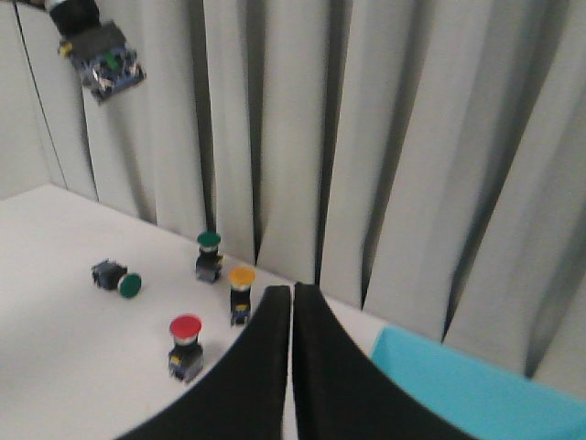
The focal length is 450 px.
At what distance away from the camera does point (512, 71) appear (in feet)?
1.619

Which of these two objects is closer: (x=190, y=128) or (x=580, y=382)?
(x=580, y=382)

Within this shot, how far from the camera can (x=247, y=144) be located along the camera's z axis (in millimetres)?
694

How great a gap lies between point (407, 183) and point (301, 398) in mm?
524

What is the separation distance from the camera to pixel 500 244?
0.559 m

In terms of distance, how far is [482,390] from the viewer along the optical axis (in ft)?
1.714

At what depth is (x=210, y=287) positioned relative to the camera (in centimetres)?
74.3

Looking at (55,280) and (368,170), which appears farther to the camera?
(55,280)

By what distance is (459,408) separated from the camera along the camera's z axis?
1.786 feet

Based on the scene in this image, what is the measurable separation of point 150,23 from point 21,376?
513mm

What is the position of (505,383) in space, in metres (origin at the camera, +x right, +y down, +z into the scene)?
(0.241, 0.194, 0.507)

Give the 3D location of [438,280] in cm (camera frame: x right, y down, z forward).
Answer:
(20.7, 9.9, 63.1)

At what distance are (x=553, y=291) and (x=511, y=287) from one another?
0.056 meters

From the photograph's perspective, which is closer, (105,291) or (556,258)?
(556,258)

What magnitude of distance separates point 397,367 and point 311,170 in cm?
28.9

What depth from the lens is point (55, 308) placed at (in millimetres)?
674

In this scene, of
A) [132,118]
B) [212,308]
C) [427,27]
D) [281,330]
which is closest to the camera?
[281,330]

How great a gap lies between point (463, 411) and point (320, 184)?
34.9 cm

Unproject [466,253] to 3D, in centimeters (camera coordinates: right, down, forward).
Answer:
(24.0, 6.0, 61.7)

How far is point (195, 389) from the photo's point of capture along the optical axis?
2.71 inches

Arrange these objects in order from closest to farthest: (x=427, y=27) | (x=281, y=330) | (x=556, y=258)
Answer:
(x=281, y=330), (x=427, y=27), (x=556, y=258)

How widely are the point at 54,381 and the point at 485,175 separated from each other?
586 millimetres

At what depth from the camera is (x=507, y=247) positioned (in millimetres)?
555
